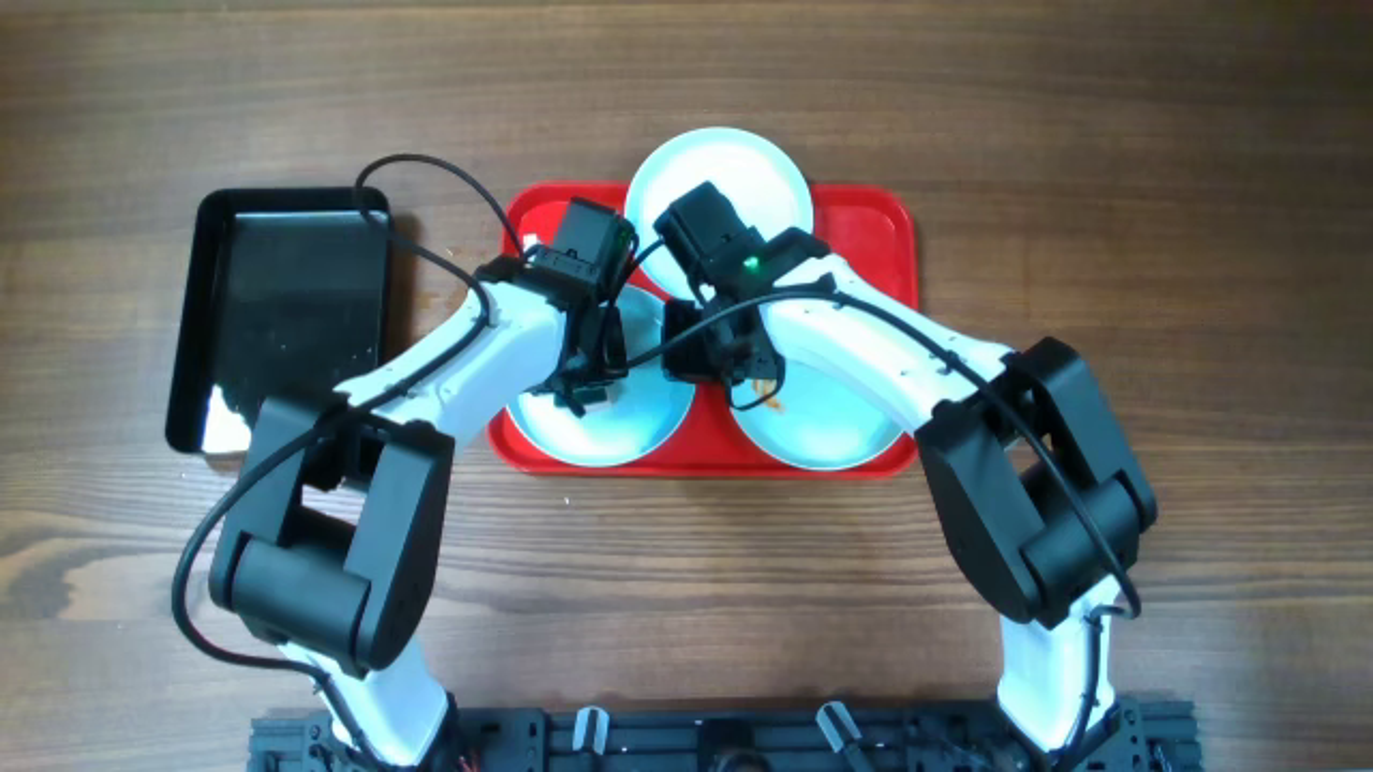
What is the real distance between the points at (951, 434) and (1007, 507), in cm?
4.7
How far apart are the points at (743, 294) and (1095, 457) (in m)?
0.244
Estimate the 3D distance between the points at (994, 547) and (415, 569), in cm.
28.5
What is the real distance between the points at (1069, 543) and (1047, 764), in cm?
25.7
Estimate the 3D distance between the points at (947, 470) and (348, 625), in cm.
29.7
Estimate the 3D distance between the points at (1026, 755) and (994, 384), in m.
0.334
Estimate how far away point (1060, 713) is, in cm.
62.7
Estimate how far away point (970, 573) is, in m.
0.537
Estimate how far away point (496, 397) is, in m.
0.575
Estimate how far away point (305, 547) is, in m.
0.474
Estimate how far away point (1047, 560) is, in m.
0.492
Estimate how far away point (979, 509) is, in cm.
47.9
